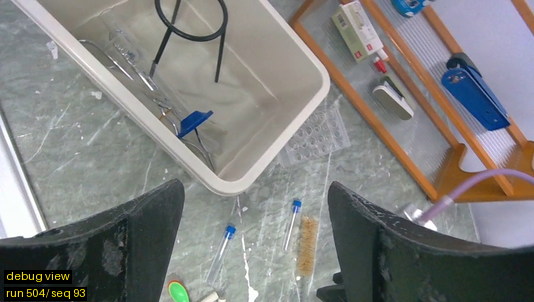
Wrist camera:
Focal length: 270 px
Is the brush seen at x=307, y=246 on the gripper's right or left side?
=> Right
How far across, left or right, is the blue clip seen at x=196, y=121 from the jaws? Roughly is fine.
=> Left 82 millimeters
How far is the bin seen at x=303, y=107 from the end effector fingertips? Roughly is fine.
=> 200 millimeters
